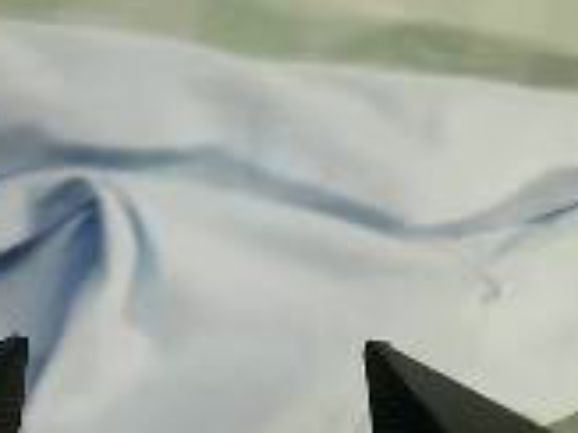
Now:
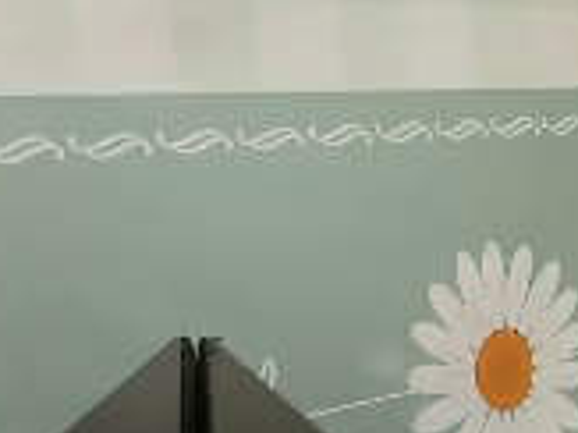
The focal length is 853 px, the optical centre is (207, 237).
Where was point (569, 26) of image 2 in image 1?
out of view
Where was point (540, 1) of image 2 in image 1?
out of view
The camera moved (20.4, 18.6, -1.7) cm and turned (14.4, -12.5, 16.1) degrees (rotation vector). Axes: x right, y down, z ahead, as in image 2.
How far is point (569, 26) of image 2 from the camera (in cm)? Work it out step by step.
Match in image 1: out of view, so can't triangulate
Estimated depth ≈ 43.4 cm
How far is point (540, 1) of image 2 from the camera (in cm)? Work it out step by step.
Match in image 1: out of view, so can't triangulate
Estimated depth ≈ 42.5 cm
